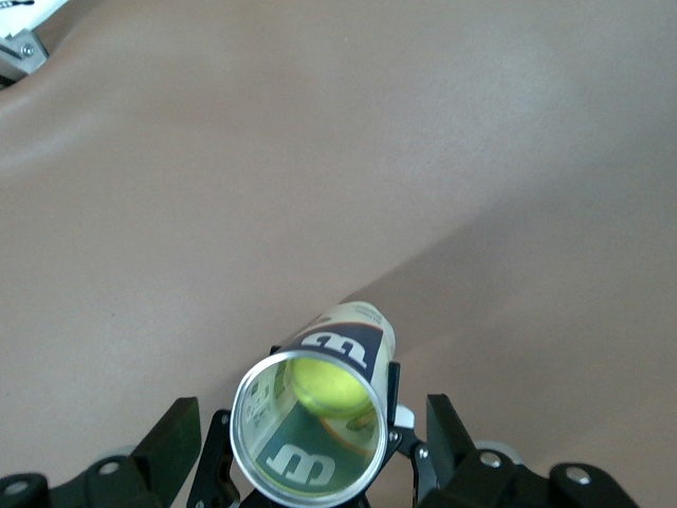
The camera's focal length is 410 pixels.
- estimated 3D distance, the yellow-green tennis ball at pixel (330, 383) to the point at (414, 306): 0.20 metres.
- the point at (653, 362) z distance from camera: 0.38 metres.
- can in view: Yes.
